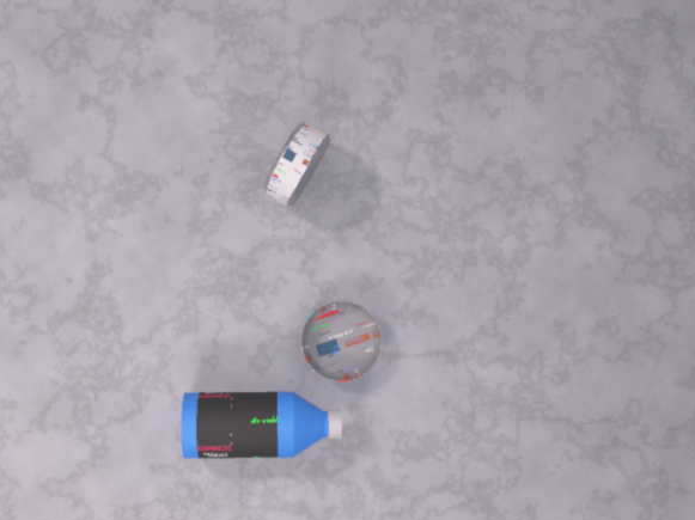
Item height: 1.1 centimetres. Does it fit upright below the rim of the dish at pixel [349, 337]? yes
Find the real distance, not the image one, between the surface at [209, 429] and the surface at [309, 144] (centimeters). 29.7
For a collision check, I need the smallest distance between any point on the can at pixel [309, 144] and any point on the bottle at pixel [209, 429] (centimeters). 19.1
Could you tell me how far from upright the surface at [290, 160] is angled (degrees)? 78
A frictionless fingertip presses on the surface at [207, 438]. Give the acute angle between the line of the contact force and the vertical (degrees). 16
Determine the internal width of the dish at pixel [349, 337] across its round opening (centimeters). 8.2
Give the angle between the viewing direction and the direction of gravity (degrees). 7
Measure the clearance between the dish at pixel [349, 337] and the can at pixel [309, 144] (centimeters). 10.8
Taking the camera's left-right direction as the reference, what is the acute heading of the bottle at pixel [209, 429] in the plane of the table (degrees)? 1
